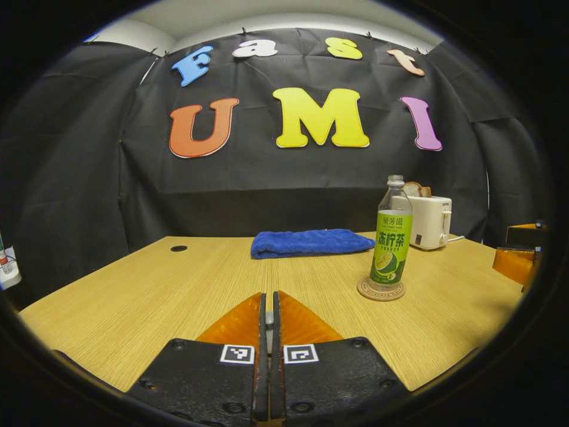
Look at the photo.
1. Guess how far the spot at [150, 119] is from the lens. Give it in centimetres. Just the number.
57
2. Pick the nearer of the spot at [334, 185] and the spot at [352, 335].
spot at [352, 335]
3. What depth does the camera see the spot at [127, 143] at? Give it in centimetres. Just the number.
55
4. In this picture, how far from the camera is the spot at [166, 191]? Give it in centimetres. Just the number.
62
